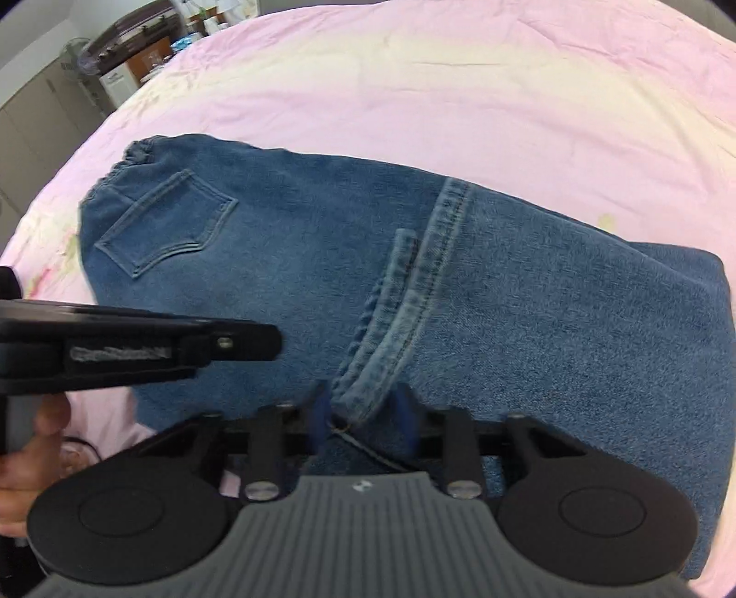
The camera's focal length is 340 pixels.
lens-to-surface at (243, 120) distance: 40.3 cm
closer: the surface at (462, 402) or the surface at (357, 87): the surface at (462, 402)
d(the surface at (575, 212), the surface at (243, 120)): 41.9 cm
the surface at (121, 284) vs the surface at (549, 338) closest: the surface at (549, 338)
